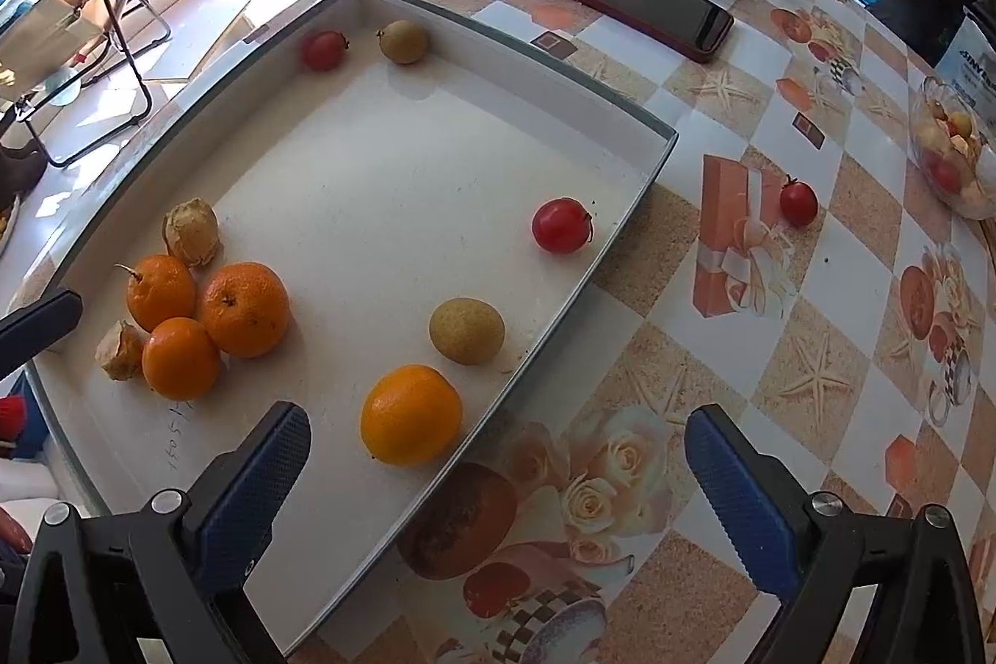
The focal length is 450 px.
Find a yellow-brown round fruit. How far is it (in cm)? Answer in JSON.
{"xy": [468, 332], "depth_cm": 16.3}
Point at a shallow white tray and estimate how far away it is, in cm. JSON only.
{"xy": [390, 189], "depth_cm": 20.5}
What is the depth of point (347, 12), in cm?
23.4
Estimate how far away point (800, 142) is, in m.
0.231
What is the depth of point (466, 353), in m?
0.165
